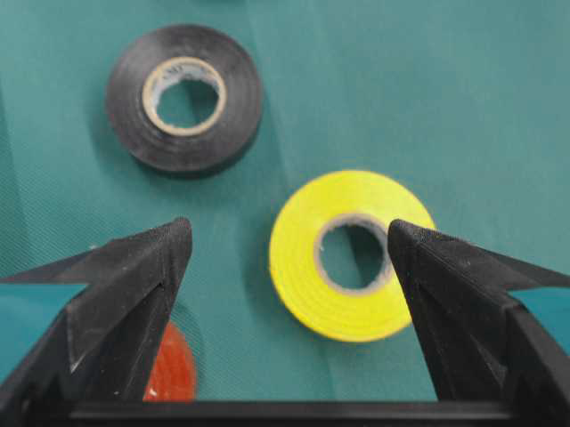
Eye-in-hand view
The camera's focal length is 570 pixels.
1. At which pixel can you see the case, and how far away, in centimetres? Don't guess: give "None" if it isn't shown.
None
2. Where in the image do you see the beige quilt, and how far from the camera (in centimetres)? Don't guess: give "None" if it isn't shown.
None
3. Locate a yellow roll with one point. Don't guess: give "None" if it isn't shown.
[353, 254]
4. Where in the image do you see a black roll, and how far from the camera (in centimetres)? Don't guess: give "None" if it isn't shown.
[185, 96], 27 cm
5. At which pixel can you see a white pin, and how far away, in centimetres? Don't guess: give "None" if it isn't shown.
None
